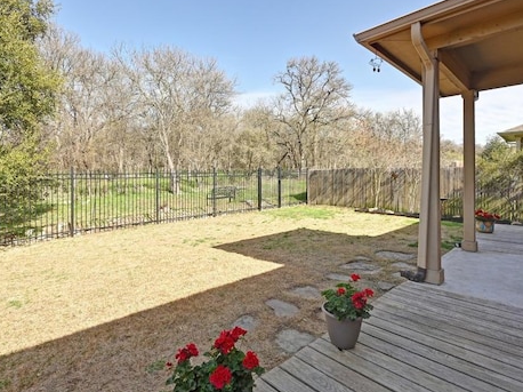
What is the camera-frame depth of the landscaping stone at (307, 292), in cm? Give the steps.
Opposite edges: (289, 292), (320, 292)
Actual size parallel to the image plane ≈ 33.5 cm
Size in the image = 320 - 289 = 31 px
Focal length ≈ 300 px
Distance = focal length · actual size / size in the image = 300 · 33.5 / 31 = 324.2 cm
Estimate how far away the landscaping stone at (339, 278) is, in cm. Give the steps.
Opposite edges: (327, 276), (349, 279)
Actual size parallel to the image plane ≈ 27.9 cm
Size in the image = √((349 - 327)² + (279 - 276)²) = 22 px
Distance = focal length · actual size / size in the image = 300 · 27.9 / 22 = 380.5 cm
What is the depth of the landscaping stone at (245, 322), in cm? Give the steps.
Opposite edges: (233, 323), (256, 323)
Actual size parallel to the image plane ≈ 20.1 cm
Size in the image = 256 - 233 = 23 px
Distance = focal length · actual size / size in the image = 300 · 20.1 / 23 = 262.2 cm
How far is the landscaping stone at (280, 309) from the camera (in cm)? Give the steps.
Opposite edges: (265, 302), (297, 313)
Actual size parallel to the image plane ≈ 32.0 cm
Size in the image = √((297 - 265)² + (313 - 302)²) = 34 px
Distance = focal length · actual size / size in the image = 300 · 32.0 / 34 = 282.4 cm
